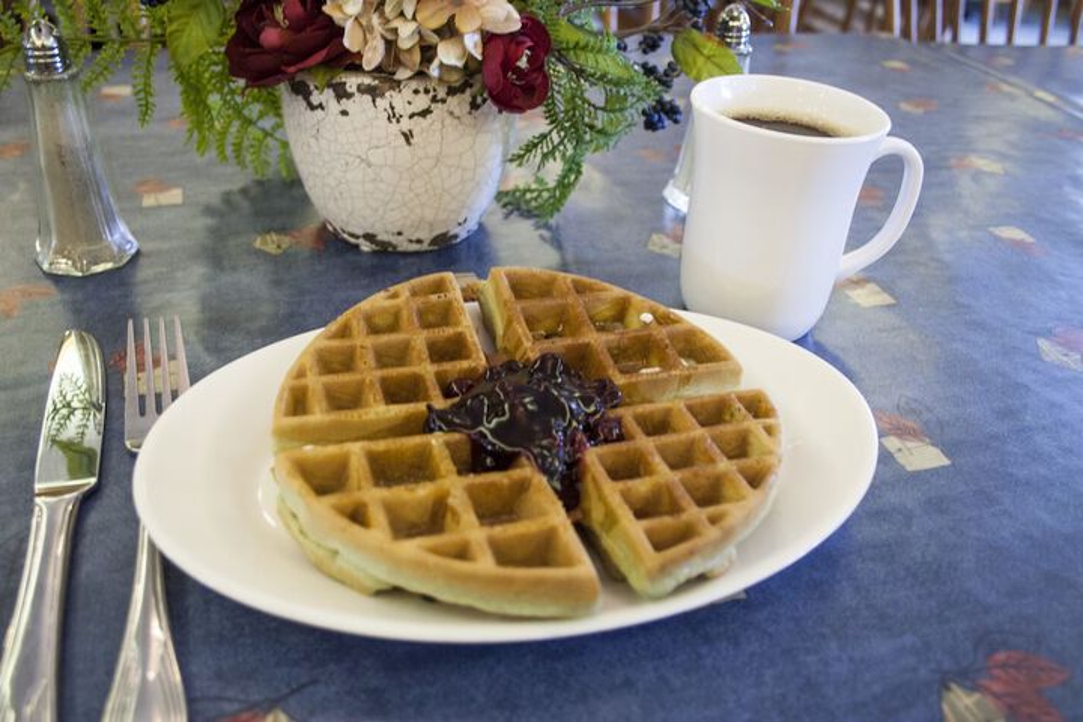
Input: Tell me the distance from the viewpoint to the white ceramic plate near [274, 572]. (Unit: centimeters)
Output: 41.7 centimeters.
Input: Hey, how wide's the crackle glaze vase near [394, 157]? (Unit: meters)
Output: 0.102 meters.
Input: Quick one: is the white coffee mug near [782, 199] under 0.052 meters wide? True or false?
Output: False.
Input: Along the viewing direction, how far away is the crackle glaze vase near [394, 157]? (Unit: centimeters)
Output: 58.6 centimeters.
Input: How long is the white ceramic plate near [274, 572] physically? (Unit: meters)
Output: 0.261 meters.
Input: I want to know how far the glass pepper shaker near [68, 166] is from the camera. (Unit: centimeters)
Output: 59.2 centimeters.
